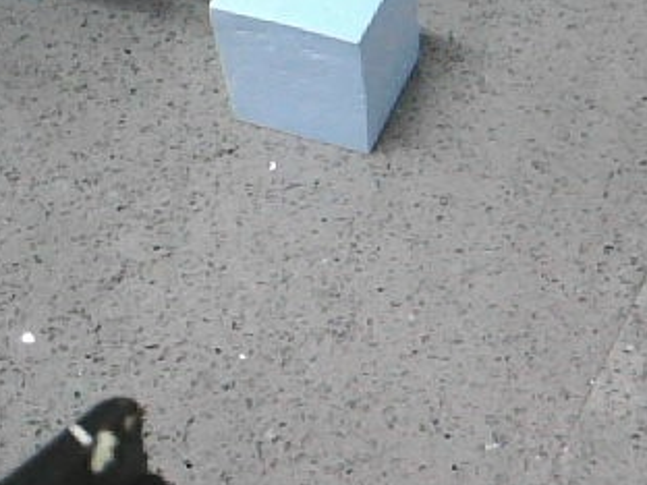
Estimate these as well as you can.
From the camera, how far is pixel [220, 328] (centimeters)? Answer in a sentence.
From the viewpoint of this photo, pixel [220, 328] is 35.9 cm away.
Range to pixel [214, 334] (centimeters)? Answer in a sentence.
The range from the camera to pixel [214, 334] is 35.8 cm.
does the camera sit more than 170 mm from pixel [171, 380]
yes
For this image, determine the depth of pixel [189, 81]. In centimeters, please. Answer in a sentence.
In this image, the depth of pixel [189, 81] is roughly 42.9 cm.
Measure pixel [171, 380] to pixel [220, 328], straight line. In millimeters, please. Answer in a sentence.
A string stretched from pixel [171, 380] to pixel [220, 328] would measure 24 mm.
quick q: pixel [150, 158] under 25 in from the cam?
yes
